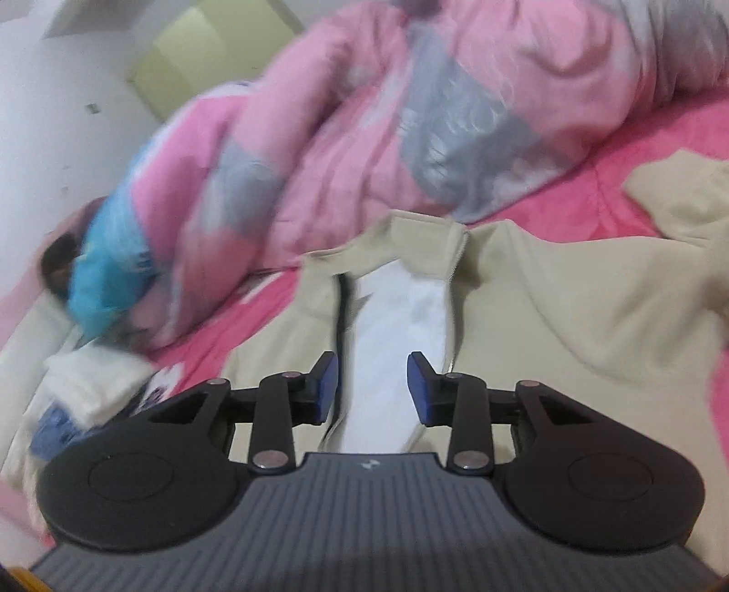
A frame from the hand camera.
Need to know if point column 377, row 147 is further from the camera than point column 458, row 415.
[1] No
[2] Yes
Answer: 2
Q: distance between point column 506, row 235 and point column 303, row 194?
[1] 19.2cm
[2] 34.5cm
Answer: 2
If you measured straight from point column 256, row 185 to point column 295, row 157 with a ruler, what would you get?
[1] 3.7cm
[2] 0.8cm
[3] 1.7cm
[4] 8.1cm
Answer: 4
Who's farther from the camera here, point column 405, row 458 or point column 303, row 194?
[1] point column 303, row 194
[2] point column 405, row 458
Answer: 1
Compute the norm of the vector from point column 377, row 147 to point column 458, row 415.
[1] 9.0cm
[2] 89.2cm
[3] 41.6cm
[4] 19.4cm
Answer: 3
